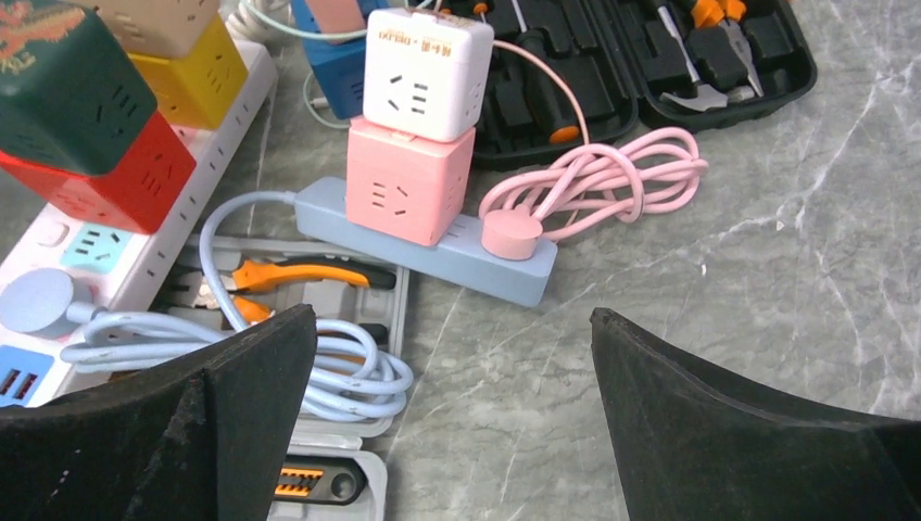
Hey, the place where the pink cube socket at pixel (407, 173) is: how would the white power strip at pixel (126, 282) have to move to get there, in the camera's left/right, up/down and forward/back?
right: 0.167 meters, up: 0.061 meters and back: 0.015 meters

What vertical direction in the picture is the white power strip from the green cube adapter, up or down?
down

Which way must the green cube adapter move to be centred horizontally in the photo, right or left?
right

